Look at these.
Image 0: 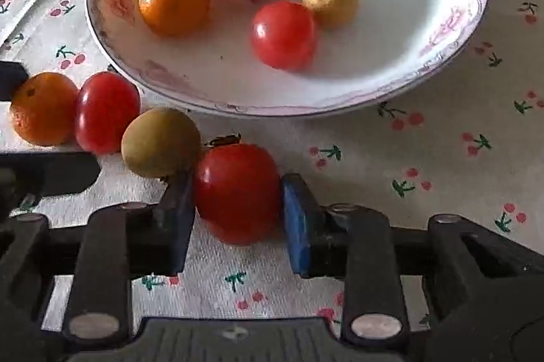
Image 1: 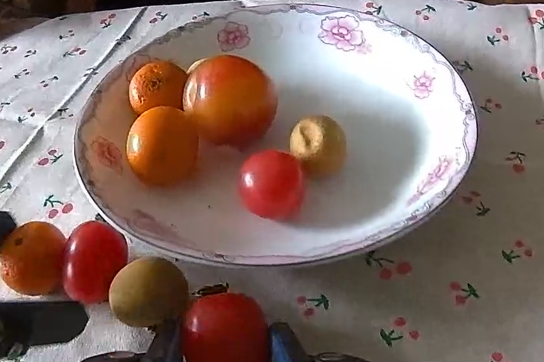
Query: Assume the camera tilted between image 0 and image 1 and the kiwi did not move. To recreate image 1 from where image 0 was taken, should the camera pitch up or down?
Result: up
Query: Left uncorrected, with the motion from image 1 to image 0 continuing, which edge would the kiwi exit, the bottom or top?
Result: top
